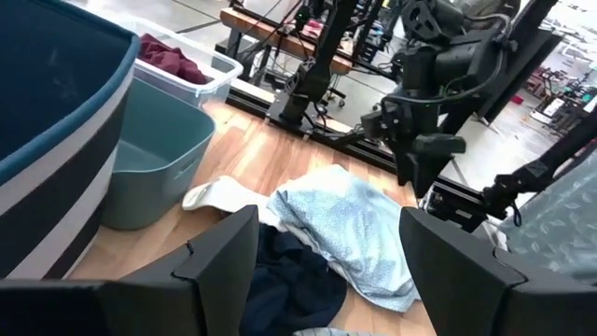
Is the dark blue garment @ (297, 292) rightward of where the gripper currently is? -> nope
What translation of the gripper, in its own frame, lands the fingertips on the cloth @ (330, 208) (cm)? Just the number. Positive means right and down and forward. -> 3.9, 17.8, 36.0
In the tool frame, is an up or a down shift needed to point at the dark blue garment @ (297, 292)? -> down
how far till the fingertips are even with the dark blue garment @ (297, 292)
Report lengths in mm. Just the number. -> 238
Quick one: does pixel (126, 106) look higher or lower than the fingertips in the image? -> higher
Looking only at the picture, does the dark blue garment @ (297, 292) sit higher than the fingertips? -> nope
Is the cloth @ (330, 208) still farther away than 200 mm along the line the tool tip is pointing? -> yep
